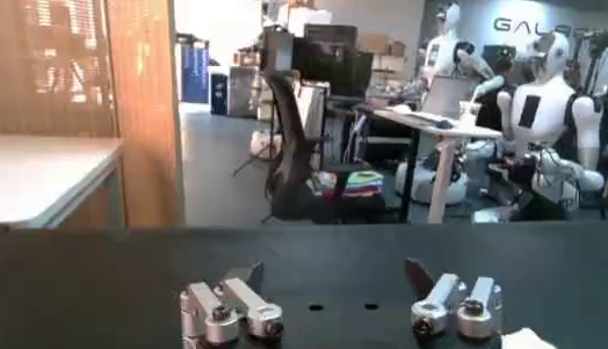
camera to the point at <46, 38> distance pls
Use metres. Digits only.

1.165

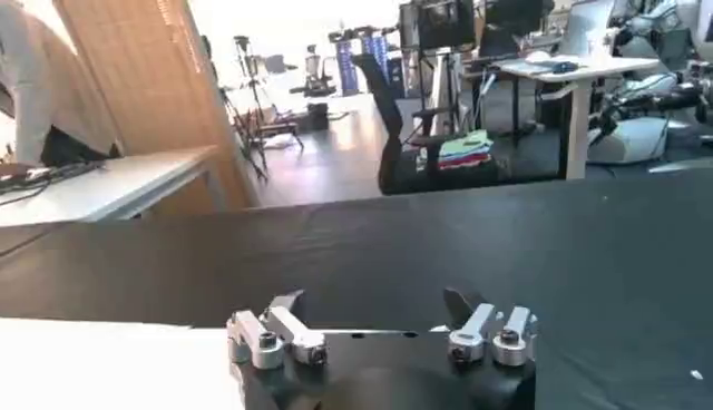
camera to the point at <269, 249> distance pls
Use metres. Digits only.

0.516

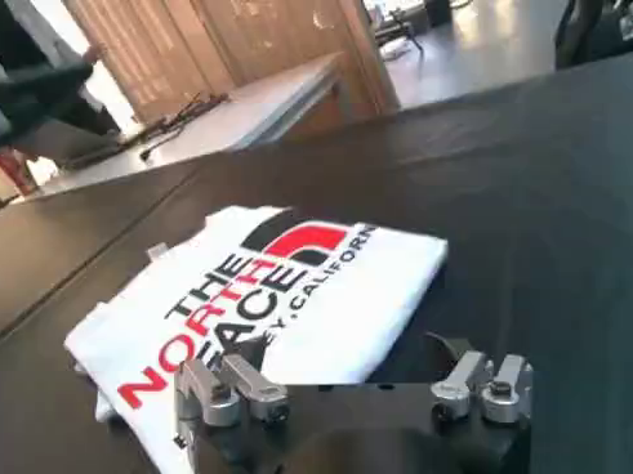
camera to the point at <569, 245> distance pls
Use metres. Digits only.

0.302

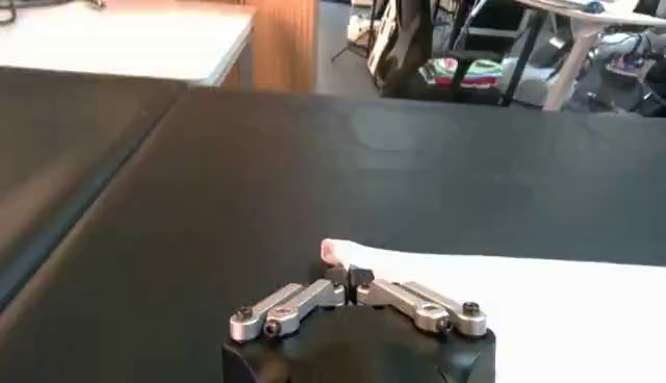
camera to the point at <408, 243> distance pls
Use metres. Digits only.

0.266

